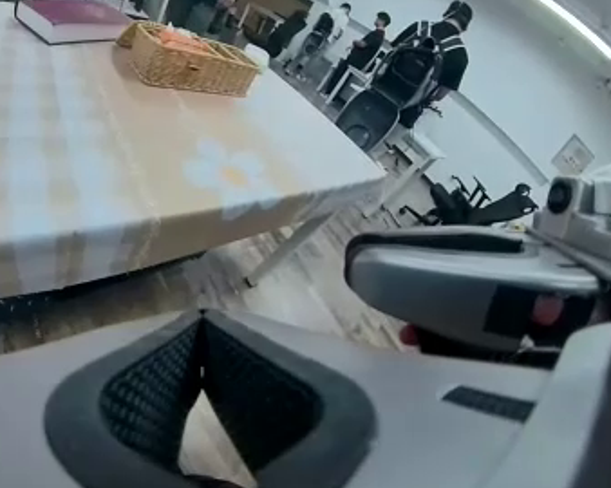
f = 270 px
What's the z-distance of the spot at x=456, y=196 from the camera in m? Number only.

3.021

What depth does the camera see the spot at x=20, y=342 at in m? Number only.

0.528

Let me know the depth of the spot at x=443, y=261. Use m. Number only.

0.110

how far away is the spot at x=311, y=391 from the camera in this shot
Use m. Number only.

0.066

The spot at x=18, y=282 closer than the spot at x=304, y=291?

yes

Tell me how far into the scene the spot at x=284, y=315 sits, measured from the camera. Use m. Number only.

1.328

